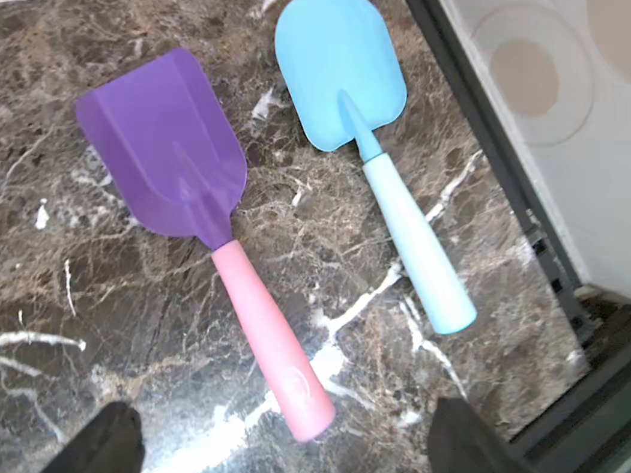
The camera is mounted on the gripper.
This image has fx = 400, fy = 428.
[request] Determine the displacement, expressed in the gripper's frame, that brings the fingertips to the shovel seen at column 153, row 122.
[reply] left by 71 millimeters / up by 24 millimeters / forward by 141 millimeters
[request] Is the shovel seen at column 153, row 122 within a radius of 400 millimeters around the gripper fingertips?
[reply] yes
